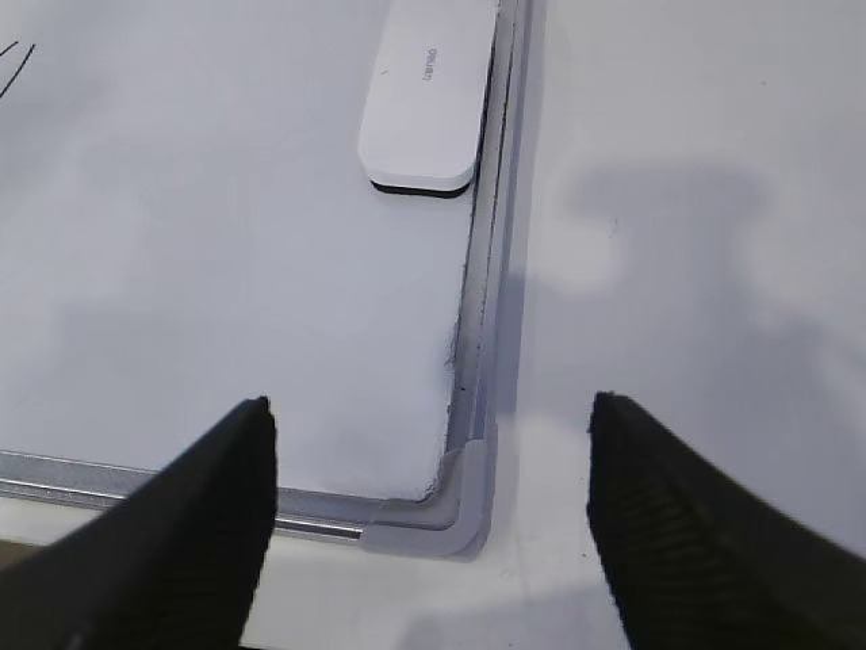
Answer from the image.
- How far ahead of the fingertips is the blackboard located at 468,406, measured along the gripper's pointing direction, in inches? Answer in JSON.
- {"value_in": 5.7}
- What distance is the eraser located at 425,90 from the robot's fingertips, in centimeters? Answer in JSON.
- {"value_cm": 26.1}
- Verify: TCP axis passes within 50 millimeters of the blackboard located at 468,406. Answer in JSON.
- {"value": false}
